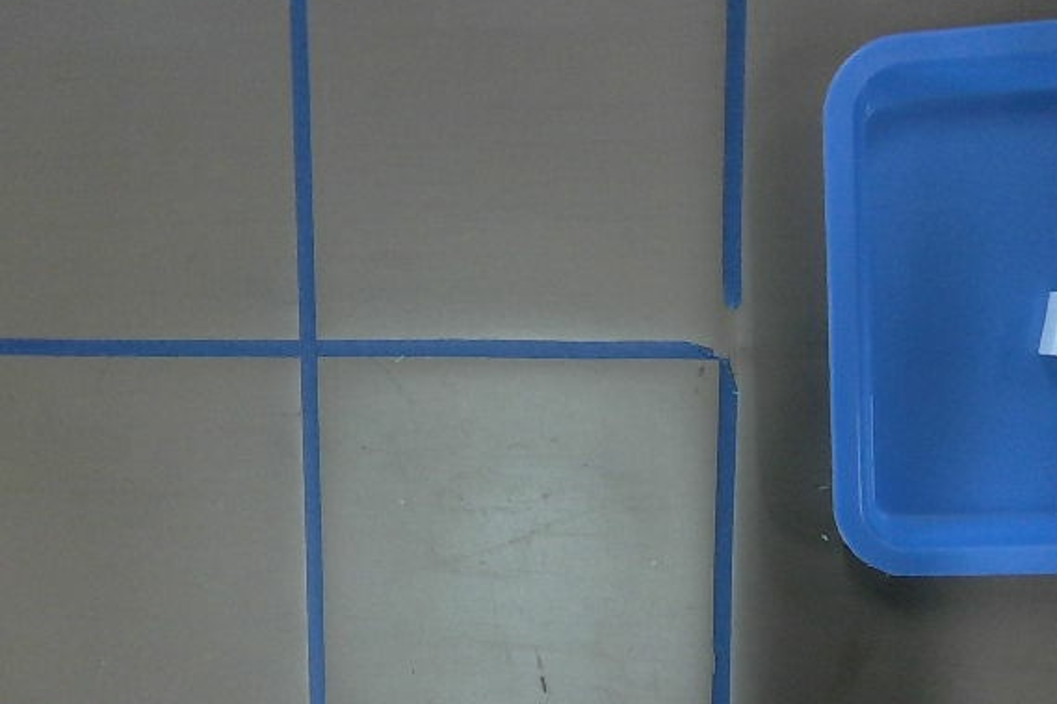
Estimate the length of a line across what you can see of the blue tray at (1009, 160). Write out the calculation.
Real span ≈ 26.3 cm
Opposite edges: (1005, 26), (1016, 572)
Span in pixels = √((1016 − 1005)² + (572 − 26)²) = 546 px
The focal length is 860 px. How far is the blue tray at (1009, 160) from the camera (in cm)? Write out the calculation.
Distance = focal length × real span / span in pixels = 860 × 26.3 / 546 = 41.4 cm
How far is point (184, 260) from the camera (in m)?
0.502
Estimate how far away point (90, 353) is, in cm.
51.6
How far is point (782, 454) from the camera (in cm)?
47.1
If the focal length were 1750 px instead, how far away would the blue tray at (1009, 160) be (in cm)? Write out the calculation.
Distance = focal length × real span / span in pixels = 1750 × 26.3 / 546 = 84.3 cm
